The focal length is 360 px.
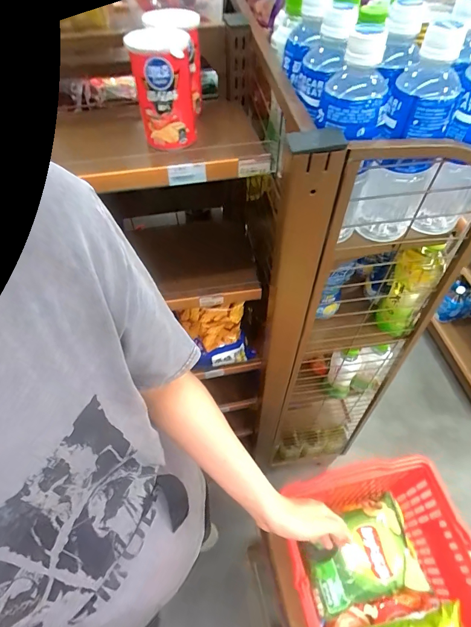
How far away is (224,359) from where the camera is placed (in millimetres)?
761

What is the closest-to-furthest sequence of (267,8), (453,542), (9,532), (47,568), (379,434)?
(9,532) → (47,568) → (267,8) → (453,542) → (379,434)

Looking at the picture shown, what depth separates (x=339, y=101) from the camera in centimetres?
35.8

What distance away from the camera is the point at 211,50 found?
55.0 cm

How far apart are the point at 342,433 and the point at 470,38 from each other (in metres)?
1.180

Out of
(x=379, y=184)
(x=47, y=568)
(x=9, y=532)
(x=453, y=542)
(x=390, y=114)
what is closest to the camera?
(x=9, y=532)

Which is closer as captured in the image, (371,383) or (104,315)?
(104,315)

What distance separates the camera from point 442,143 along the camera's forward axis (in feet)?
1.221

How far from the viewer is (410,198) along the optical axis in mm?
443

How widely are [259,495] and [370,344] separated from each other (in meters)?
0.351

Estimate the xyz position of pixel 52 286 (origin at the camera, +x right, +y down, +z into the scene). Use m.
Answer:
(-0.119, -0.018, 0.236)

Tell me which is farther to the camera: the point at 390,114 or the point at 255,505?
the point at 255,505

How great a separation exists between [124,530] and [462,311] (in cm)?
186.1

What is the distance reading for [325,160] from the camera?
1.155 ft

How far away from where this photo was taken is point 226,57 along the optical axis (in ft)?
1.779

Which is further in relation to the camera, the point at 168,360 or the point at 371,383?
the point at 371,383

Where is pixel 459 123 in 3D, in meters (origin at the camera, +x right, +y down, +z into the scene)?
(0.240, -0.203, 0.387)

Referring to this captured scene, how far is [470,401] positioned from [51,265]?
1.956m

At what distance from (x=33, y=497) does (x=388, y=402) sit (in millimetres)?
1832

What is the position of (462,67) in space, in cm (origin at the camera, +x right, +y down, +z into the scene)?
(25.7, -27.8, 40.8)

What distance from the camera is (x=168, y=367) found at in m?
0.385

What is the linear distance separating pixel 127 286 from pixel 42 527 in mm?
212

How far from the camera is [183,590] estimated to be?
1474mm
